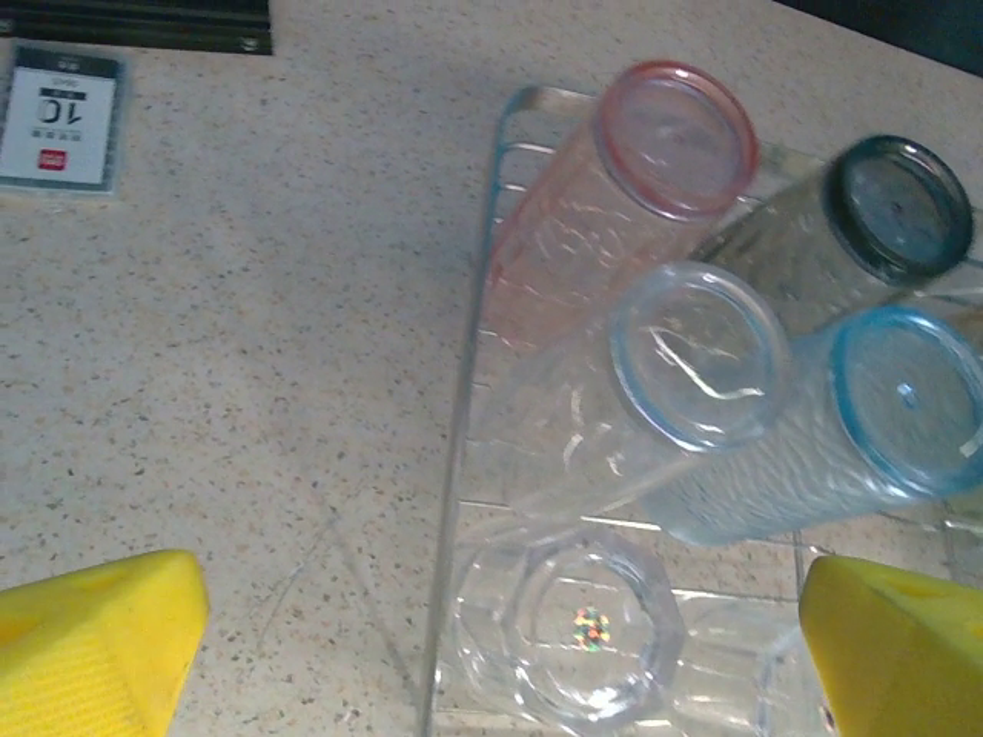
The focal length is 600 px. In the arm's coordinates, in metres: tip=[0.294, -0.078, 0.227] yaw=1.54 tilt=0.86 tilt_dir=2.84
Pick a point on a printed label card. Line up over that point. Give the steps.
Printed label card: at (60, 115)
Where the gripper would land: (370, 581)
Gap right in the image ~ -0.178 m
Gap up in the image ~ 0.225 m
Image right, in the arm's axes = (cos(yaw), sin(yaw)) = (cos(1.54), sin(1.54)) = (0.031, 1.000)
Image up, in the arm's axes = (-sin(yaw), cos(yaw)) = (-1.000, 0.031)
Move = gap right * image right + gap up * image up = -0.178 * (0.031, 1.000) + 0.225 * (-1.000, 0.031) = (-0.231, -0.171) m
New position = tip + move = (0.294, -0.078) + (-0.231, -0.171) = (0.063, -0.249) m
Distance to move = sqrt((-0.231)**2 + (-0.171)**2) = 0.287 m
Lined up to begin with (within 0.02 m)? 0.287 >= 0.02, so no
